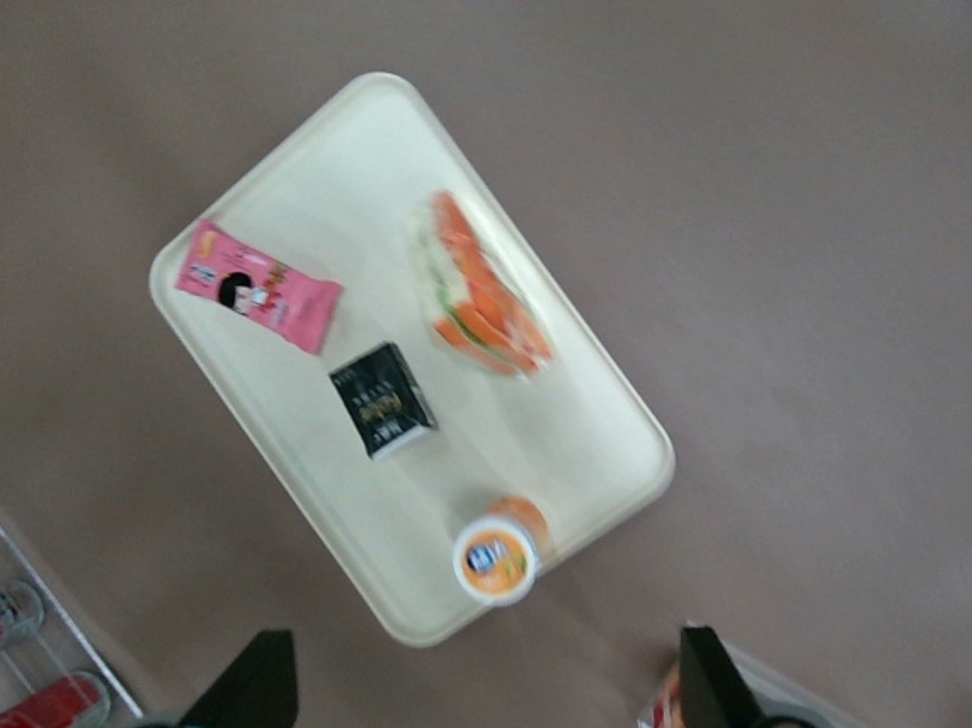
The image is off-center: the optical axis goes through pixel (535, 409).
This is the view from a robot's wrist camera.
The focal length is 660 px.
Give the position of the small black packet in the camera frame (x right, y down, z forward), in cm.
(-11.5, -1.4, 48.3)
